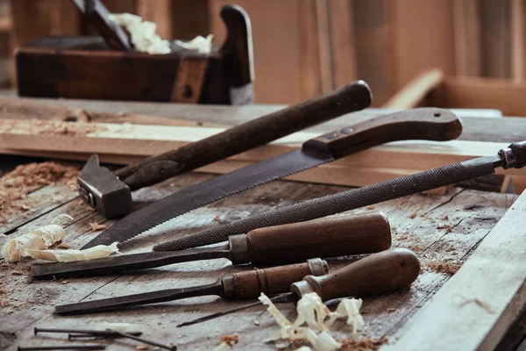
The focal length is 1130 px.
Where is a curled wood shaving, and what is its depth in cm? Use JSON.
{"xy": [74, 254], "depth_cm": 90.1}
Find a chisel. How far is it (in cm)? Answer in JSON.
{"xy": [252, 248], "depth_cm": 86.4}
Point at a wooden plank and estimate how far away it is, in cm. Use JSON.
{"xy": [415, 90], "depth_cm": 165.5}
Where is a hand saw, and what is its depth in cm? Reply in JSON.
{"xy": [290, 166], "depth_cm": 103.8}
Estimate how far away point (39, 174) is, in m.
1.131
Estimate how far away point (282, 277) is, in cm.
82.6
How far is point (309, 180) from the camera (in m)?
1.089
